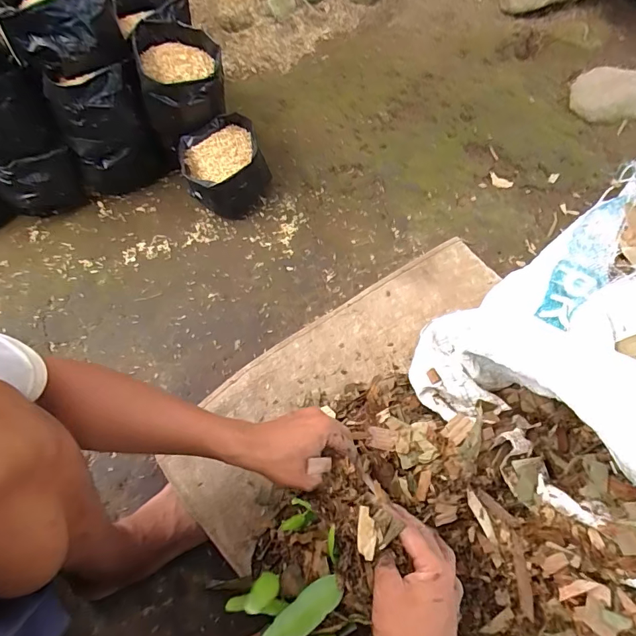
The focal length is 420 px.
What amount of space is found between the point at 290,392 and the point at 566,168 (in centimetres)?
71.7

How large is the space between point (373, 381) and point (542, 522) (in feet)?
0.91

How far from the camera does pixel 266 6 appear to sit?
3.550ft

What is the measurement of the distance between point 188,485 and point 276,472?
0.19 meters

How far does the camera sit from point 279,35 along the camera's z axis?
1.07m

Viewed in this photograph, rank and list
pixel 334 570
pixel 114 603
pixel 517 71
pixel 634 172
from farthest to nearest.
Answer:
pixel 517 71 > pixel 634 172 > pixel 114 603 > pixel 334 570

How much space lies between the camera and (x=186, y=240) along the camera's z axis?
0.81m

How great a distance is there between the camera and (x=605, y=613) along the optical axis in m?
0.41

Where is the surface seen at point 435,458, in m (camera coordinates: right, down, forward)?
(0.146, 0.175, 0.519)

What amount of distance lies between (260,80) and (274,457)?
95.4 cm

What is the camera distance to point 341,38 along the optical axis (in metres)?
1.07

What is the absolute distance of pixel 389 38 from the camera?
1048mm

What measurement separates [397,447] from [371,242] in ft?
1.35

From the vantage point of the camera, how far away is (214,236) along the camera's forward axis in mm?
813

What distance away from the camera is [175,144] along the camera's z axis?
81.2 centimetres

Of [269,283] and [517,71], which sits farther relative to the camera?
[517,71]

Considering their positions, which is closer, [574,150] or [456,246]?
[456,246]

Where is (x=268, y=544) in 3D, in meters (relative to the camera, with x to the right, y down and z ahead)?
(-0.050, 0.231, 0.428)

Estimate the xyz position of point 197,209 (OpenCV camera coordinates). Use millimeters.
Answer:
(-239, -215, 847)

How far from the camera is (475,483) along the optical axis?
0.50 m

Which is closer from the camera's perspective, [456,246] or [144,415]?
[144,415]

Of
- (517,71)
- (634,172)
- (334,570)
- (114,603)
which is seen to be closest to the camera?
(334,570)

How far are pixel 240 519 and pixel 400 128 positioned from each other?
32.66 inches
